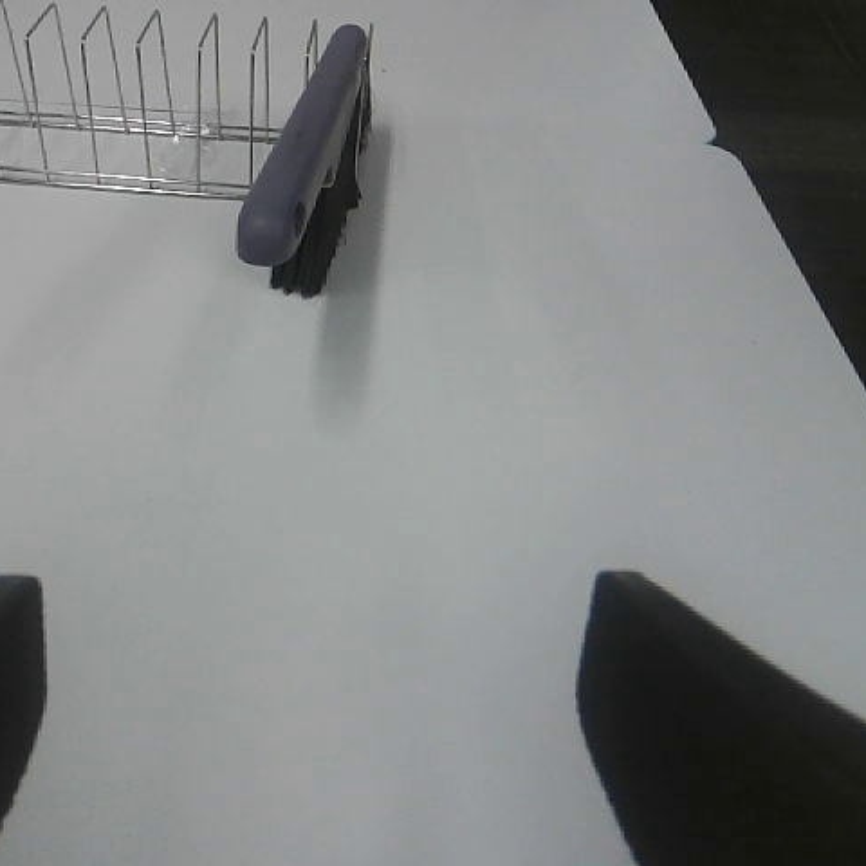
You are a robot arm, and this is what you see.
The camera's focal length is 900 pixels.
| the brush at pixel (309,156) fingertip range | 36 cm. |
